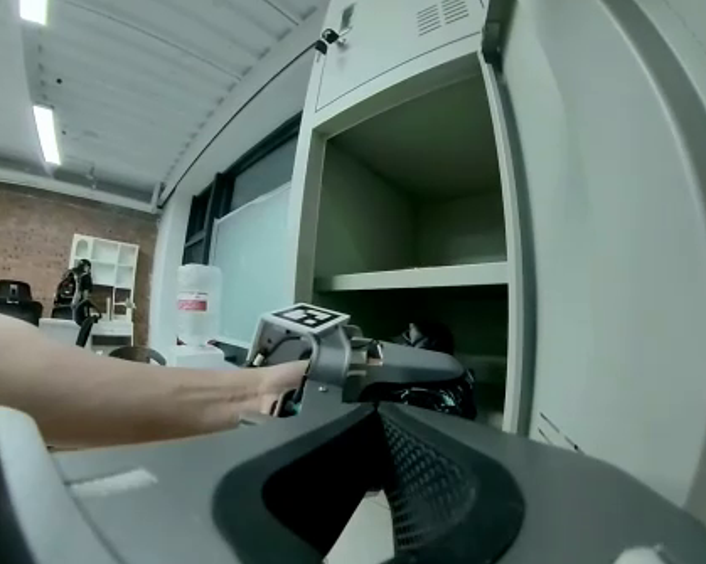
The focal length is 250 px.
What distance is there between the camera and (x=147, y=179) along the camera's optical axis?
3284 mm

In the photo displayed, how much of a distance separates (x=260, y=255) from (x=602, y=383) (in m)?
2.079

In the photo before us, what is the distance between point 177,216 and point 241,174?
4.427 feet

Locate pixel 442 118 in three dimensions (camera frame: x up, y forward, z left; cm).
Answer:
(21.3, 28.3, -11.2)

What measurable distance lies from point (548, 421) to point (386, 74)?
0.362 m

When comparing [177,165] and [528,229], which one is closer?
[528,229]

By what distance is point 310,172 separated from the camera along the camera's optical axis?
32.6 centimetres

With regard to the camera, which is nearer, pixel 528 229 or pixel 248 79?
pixel 528 229

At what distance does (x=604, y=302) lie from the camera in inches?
2.64

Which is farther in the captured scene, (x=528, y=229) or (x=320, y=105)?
(x=320, y=105)

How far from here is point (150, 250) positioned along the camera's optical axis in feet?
11.437

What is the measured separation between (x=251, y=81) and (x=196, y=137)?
1207mm

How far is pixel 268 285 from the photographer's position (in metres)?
1.823

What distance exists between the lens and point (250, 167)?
8.097 feet

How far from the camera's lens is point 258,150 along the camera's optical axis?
2236 mm

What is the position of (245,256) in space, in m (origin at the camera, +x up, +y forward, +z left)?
(0.217, 2.148, 0.941)

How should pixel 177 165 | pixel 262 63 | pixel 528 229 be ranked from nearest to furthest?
pixel 528 229
pixel 262 63
pixel 177 165

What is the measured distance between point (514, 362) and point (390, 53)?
36.1 centimetres

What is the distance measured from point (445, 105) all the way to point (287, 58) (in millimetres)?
1794

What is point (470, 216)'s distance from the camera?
552mm

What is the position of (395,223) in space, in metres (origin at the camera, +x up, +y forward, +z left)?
(0.127, 0.533, -0.090)

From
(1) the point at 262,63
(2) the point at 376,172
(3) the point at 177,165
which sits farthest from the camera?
(3) the point at 177,165

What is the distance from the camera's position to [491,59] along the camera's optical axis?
0.546 ft
